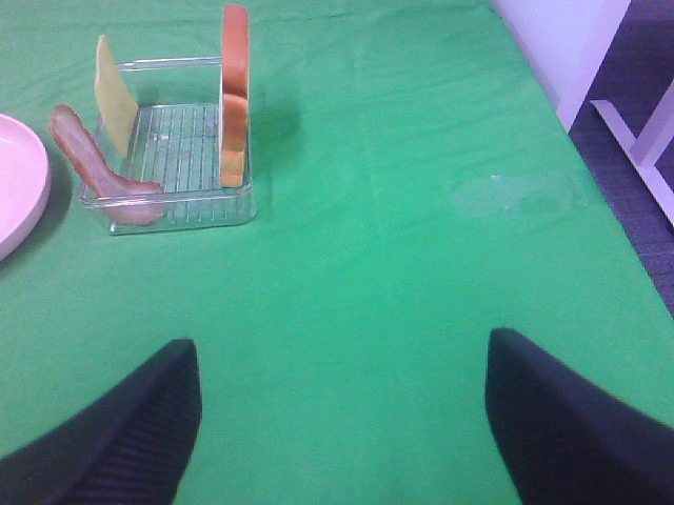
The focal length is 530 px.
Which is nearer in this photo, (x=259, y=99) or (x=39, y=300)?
(x=39, y=300)

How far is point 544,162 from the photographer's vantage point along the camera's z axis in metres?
0.50

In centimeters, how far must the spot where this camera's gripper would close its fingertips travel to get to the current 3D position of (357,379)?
25.2

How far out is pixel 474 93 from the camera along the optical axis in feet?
1.86

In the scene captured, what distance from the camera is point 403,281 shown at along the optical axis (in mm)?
413

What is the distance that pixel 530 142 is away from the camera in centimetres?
51.9

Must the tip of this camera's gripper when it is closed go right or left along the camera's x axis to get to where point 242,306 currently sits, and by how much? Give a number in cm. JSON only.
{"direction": "left", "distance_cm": 7.1}

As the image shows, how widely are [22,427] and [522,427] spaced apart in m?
0.35

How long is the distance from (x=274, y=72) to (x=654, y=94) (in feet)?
5.34

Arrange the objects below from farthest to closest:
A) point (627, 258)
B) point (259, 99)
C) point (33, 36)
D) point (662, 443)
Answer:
point (33, 36) > point (259, 99) > point (627, 258) > point (662, 443)

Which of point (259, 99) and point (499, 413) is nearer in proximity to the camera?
point (499, 413)

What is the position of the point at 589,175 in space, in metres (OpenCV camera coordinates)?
(0.233, -0.054, 0.491)

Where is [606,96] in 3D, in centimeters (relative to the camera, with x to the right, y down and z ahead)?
(87.6, -44.8, 173.2)

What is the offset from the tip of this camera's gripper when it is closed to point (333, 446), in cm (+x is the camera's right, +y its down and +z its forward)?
(-0.3, 10.3, 21.4)

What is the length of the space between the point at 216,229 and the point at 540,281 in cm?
26.7

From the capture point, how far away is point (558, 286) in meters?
0.41

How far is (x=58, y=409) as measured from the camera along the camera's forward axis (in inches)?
13.65

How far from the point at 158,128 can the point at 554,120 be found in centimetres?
39.9

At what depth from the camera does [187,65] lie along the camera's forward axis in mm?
562

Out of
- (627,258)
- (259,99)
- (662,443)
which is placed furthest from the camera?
(259,99)

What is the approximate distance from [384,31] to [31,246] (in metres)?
0.45

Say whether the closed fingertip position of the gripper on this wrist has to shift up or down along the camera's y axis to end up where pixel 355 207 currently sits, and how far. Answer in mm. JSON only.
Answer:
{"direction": "up", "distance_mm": 54}

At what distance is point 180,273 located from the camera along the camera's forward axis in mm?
416

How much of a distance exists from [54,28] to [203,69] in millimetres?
203

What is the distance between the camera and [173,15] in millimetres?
658

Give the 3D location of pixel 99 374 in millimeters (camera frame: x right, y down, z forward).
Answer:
(-162, 96, 362)
